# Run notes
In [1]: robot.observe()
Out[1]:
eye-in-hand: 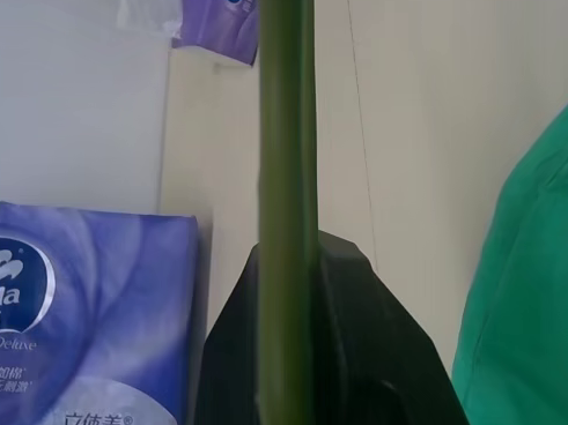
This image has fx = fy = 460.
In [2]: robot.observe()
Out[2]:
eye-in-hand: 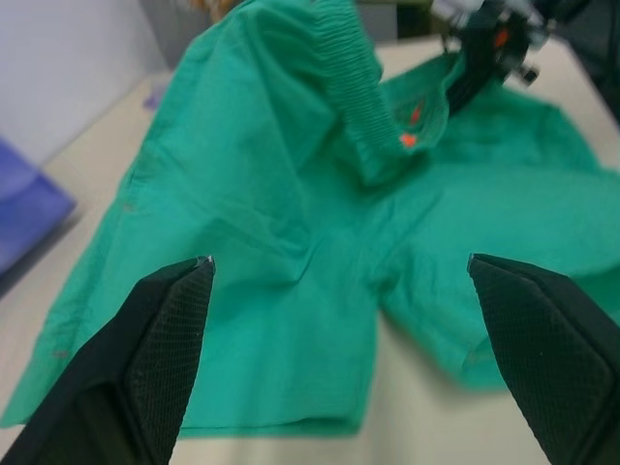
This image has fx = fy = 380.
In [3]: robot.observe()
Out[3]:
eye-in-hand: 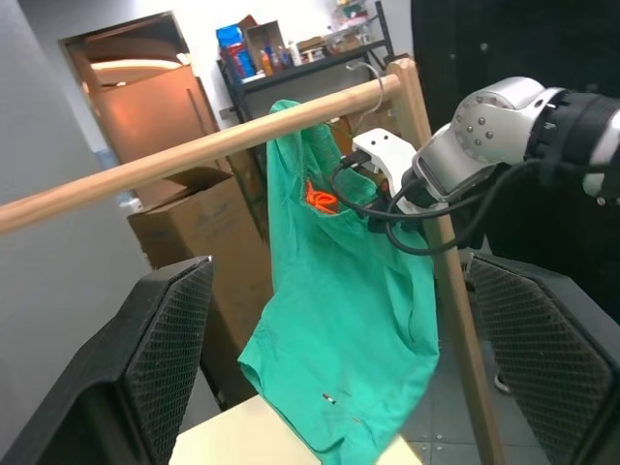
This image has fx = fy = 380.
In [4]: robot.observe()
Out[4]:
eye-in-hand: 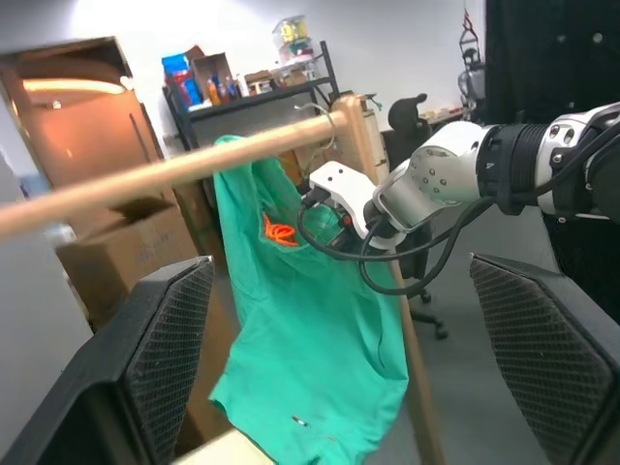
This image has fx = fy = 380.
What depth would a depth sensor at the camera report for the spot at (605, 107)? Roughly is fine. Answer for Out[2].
40 centimeters.
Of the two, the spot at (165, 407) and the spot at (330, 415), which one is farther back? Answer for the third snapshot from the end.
The spot at (330, 415).
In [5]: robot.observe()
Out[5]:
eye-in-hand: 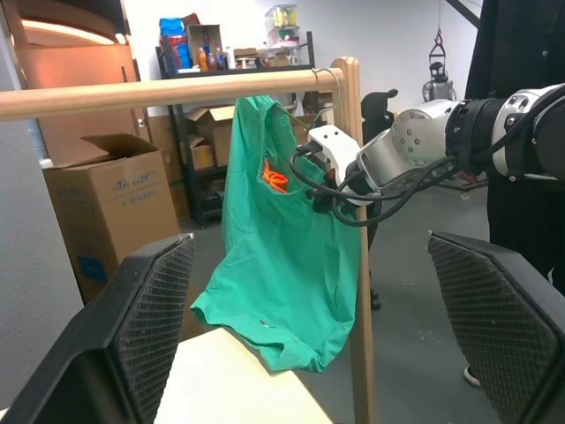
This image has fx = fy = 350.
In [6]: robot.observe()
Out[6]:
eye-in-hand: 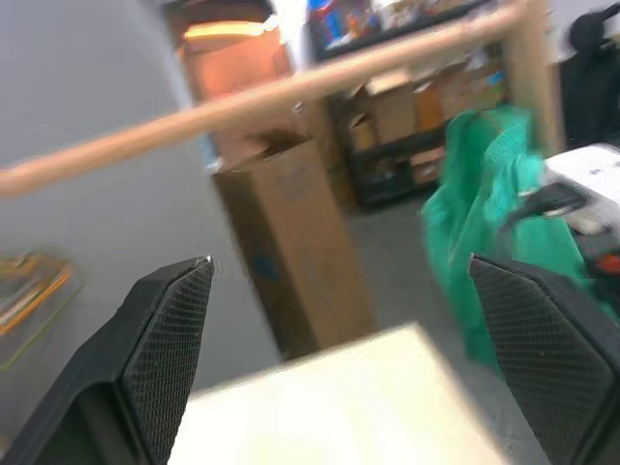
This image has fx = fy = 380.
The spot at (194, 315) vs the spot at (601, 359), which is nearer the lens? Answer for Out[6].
The spot at (601, 359).
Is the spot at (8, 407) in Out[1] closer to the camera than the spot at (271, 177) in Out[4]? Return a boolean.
True
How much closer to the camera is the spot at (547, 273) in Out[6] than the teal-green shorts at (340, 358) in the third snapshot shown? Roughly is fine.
37 centimeters.
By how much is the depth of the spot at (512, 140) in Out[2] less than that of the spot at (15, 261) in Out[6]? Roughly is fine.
19 centimeters.
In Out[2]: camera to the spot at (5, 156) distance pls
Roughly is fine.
39 centimeters.
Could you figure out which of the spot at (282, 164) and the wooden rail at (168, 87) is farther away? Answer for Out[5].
The spot at (282, 164).
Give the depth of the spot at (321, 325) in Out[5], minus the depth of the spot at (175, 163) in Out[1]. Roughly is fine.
-8 centimeters.
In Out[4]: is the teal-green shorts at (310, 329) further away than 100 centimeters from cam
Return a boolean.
False
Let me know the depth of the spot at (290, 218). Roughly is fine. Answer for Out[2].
28 centimeters.
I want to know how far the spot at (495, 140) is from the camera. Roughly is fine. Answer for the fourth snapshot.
28 centimeters.
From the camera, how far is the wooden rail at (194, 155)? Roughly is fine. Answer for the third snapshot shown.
39 centimeters.
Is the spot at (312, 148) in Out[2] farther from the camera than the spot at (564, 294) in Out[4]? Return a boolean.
True
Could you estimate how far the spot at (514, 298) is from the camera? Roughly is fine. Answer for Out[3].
8 centimeters.
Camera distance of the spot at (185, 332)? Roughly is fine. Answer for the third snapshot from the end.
8 centimeters.
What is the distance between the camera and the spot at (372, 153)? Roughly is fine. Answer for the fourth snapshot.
47 centimeters.
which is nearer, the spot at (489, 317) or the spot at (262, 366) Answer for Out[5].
The spot at (489, 317).
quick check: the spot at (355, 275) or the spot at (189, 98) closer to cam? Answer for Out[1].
The spot at (355, 275).
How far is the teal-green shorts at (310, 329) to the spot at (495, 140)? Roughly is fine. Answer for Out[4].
32 centimeters.
